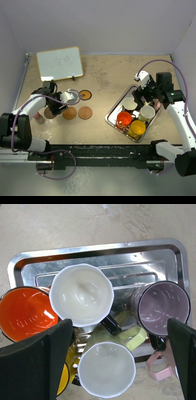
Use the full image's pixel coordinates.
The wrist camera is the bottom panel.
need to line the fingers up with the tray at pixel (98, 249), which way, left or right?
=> left
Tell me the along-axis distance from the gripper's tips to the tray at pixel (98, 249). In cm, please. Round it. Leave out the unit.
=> 20
